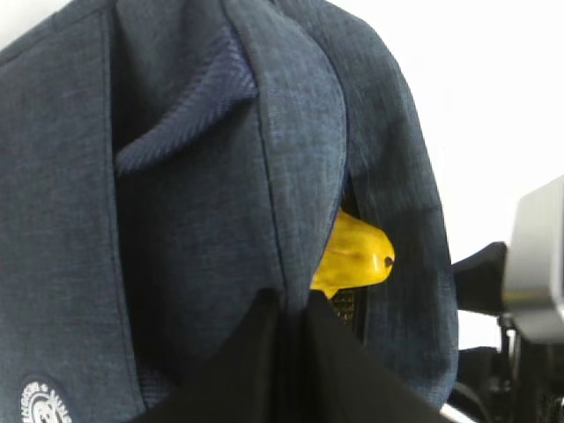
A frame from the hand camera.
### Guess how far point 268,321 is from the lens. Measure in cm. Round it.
Approximately 10cm.

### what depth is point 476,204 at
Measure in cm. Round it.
46cm.

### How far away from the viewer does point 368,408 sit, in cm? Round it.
Somewhere near 7cm.

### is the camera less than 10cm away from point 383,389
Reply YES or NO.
YES

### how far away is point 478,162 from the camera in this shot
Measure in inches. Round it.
It's roughly 19in from the lens.

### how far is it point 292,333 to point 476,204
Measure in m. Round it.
About 0.42m, straight-line.

